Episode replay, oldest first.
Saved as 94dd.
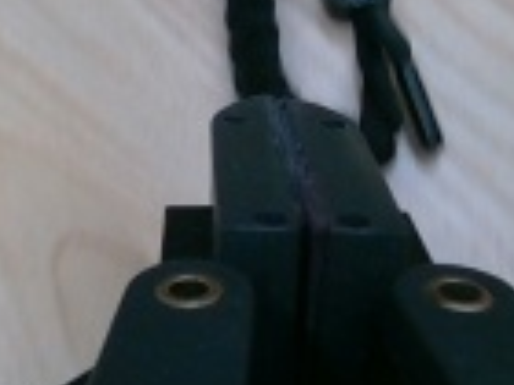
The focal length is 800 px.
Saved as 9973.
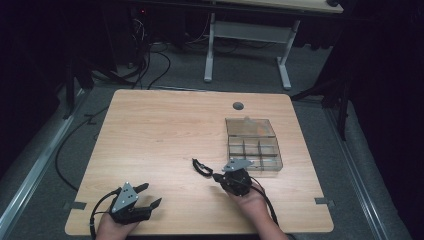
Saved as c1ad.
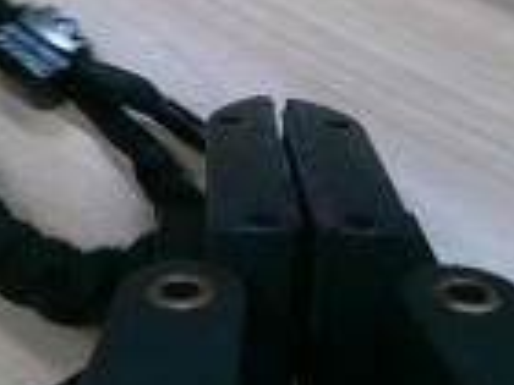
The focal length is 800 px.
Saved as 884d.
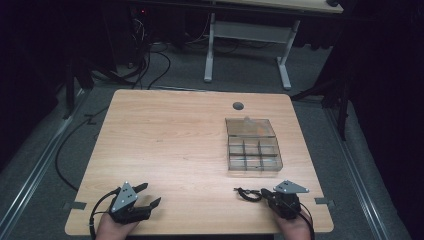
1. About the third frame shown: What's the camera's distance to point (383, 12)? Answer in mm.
Depth: 135mm.
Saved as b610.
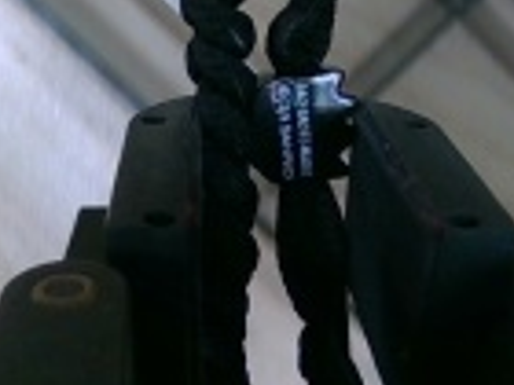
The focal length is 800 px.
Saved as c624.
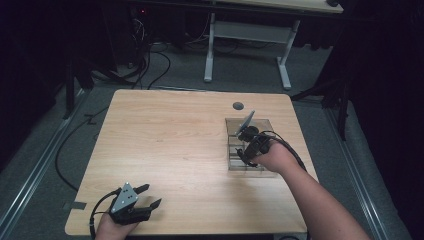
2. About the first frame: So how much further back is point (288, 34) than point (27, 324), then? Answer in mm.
by 27mm
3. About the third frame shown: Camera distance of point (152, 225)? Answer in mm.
The camera is 116mm from point (152, 225).
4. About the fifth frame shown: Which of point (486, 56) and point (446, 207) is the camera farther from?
Point (486, 56).
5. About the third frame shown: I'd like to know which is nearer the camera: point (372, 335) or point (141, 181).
Point (372, 335) is closest.
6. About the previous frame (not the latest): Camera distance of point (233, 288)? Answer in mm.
It's roughly 92mm from the lens.
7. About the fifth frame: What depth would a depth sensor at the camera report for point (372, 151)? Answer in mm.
I'd say 92mm.
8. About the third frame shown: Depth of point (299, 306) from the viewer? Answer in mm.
About 81mm from the camera.
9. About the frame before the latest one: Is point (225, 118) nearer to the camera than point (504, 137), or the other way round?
Point (225, 118) is closest.
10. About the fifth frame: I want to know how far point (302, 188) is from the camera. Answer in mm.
Close to 100mm.
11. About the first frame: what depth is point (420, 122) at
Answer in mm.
It's about 152mm away.
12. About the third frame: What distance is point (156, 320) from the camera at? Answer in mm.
It's 67mm away.
